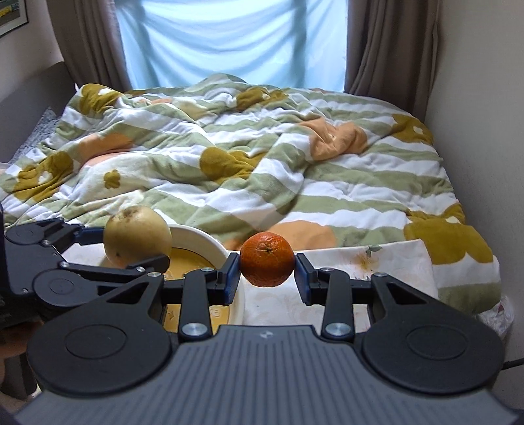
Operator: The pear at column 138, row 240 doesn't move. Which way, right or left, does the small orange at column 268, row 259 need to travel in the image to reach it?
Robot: left
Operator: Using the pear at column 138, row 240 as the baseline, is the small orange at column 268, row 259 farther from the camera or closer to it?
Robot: closer
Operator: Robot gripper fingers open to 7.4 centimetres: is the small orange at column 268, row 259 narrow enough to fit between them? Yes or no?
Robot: yes
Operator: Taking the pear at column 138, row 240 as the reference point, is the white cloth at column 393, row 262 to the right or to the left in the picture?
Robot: right
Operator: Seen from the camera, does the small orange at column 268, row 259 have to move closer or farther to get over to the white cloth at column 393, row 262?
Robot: farther
